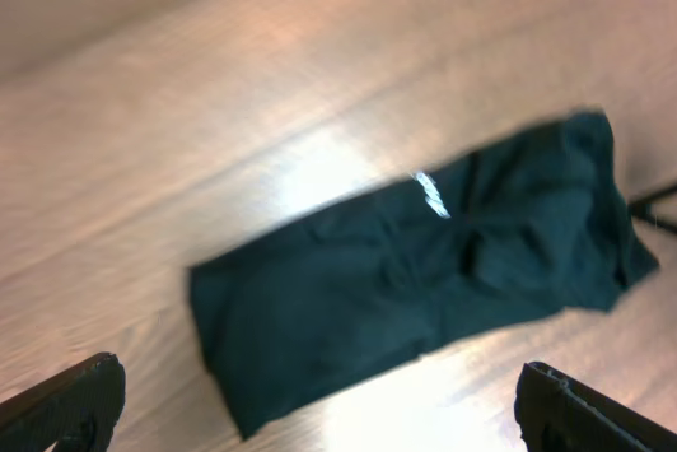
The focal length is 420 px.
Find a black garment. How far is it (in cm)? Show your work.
Pixel: (381, 279)
Edges: (203, 348), (623, 200)
Apparent span = sqrt((623 - 203)^2 + (348 - 200)^2) = 445 px
Physical span: about 41.2 cm
Distance from the camera = focal length * physical span / apparent span = 420 * 41.2 / 445 = 38.9 cm
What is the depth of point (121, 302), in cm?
36.4
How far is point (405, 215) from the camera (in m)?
0.384
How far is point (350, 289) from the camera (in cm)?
37.3
